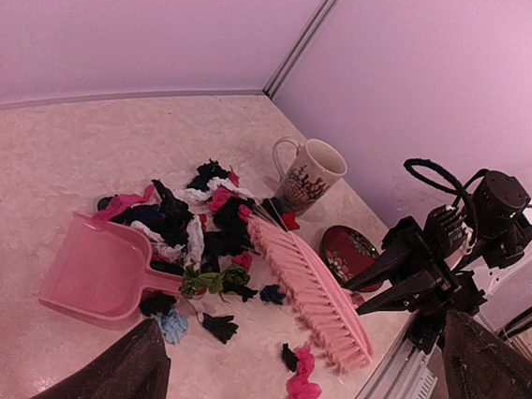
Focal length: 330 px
Along the tool axis, the pink dustpan sits beyond the tool tip by 20 cm.
Relative to the jaws, the side-to-side position of the pink dustpan is 26 cm left.
